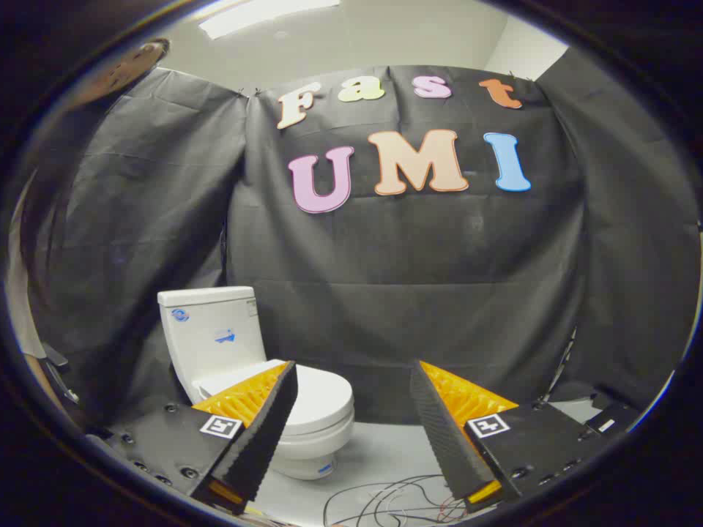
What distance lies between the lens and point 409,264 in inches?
31.93

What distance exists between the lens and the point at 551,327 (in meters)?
0.647

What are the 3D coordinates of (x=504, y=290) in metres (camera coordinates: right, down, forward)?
(0.541, 0.103, 0.719)

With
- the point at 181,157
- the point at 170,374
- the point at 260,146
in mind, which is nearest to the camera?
the point at 170,374

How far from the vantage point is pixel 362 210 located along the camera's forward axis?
853 mm

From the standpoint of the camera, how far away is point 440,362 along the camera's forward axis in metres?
0.772

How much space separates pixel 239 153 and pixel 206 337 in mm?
984

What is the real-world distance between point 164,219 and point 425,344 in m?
1.137

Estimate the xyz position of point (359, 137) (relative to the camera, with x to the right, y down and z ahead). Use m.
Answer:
(0.028, -0.577, 0.837)

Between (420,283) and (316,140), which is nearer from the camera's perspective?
(420,283)

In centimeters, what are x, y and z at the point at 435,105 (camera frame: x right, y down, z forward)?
(33.9, -77.1, 74.5)

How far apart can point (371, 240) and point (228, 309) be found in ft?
1.823

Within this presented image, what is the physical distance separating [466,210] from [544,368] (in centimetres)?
79.6

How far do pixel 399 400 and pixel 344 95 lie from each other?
1.550m

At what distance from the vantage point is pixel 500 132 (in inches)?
26.63

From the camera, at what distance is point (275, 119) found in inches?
38.88

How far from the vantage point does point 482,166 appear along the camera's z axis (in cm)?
71.3

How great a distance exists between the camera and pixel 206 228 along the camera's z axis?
91.8cm

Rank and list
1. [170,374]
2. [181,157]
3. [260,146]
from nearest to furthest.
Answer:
[170,374] < [181,157] < [260,146]

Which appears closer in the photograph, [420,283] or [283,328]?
[420,283]

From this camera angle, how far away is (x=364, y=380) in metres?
0.849

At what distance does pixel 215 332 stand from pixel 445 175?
37.36 inches
